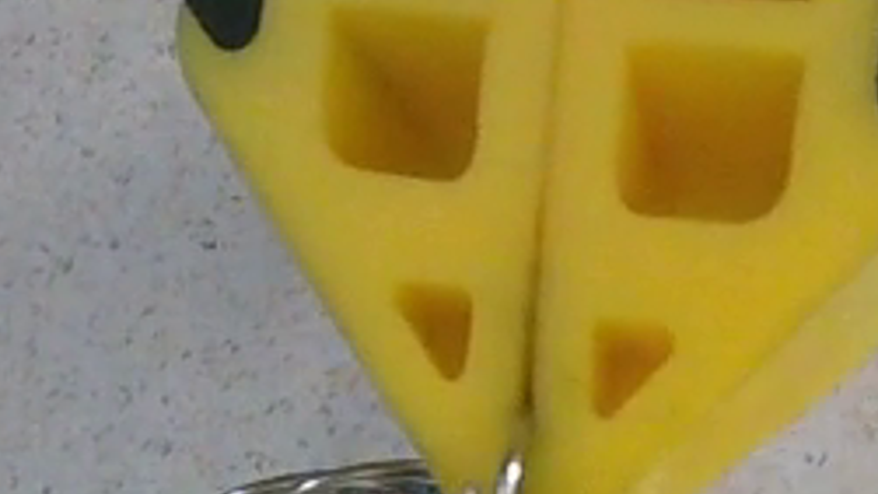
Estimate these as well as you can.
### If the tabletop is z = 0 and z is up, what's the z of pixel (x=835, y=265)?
approximately 0.204 metres

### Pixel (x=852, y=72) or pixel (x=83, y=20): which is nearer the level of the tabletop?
pixel (x=83, y=20)

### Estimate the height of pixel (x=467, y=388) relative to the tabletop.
approximately 0.205 metres

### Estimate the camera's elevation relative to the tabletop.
approximately 0.274 metres

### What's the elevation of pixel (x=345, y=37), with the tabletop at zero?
approximately 0.217 metres

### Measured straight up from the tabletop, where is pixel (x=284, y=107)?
approximately 0.216 metres

